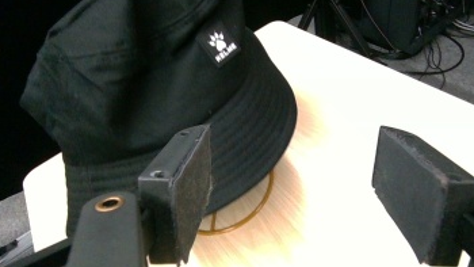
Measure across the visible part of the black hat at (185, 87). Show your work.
Physical span ≈ 20.3 cm
Endpoints: (51, 136), (268, 58)
Apparent span = √((268 − 51)² + (136 − 58)²) = 231 px
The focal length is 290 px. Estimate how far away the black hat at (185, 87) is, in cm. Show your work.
Distance from the camera = focal length × physical span / apparent span = 290 × 20.3 / 231 = 25.5 cm
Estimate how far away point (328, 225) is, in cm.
34.6
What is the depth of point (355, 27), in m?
1.59
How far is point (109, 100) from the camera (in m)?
0.21
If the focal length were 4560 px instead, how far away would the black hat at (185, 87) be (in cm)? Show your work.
Distance from the camera = focal length × physical span / apparent span = 4560 × 20.3 / 231 = 400.7 cm
